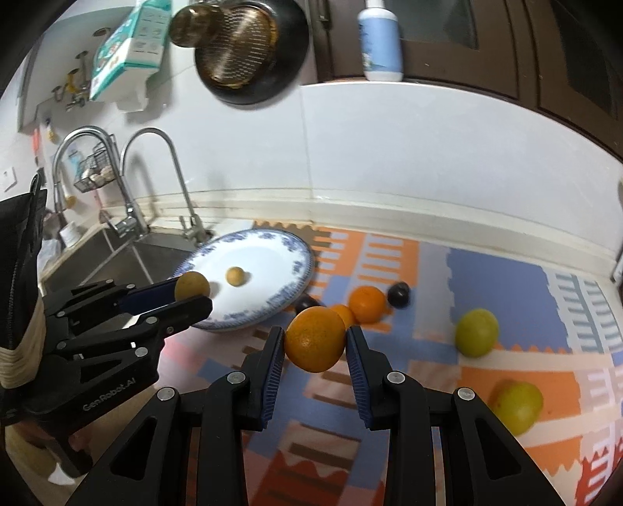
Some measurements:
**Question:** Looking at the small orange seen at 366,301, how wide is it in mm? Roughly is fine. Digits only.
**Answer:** 39

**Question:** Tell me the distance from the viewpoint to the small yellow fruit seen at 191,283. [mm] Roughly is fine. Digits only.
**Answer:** 152

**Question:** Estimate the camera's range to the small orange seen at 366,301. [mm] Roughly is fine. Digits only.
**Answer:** 235

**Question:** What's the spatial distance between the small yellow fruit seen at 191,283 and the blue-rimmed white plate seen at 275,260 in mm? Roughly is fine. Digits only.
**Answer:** 197

